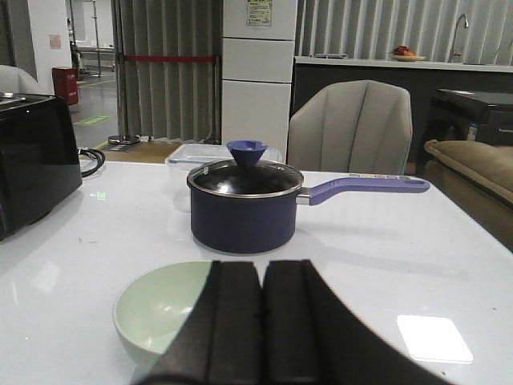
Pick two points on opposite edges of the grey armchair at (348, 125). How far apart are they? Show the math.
Real span ≈ 46.0 cm
Edges: (289, 123), (411, 128)
Span in pixels = √((411 − 289)² + (128 − 123)²) = 122 px
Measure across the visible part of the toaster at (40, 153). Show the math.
Real span ≈ 20.3 cm
Edges: (40, 95), (40, 217)
Span in pixels = 217 − 95 = 122 px
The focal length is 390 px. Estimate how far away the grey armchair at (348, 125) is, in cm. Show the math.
Depth = focal length × real span / span in pixels = 390 × 46.0 / 122 = 147.0 cm
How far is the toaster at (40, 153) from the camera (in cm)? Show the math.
Depth = focal length × real span / span in pixels = 390 × 20.3 / 122 = 64.9 cm
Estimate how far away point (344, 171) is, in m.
1.635
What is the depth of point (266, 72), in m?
3.264
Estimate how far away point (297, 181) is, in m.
0.577
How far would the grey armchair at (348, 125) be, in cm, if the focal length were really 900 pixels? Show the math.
Depth = focal length × real span / span in pixels = 900 × 46.0 / 122 = 339.3 cm
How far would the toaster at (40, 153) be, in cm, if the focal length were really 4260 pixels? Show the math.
Depth = focal length × real span / span in pixels = 4260 × 20.3 / 122 = 708.8 cm
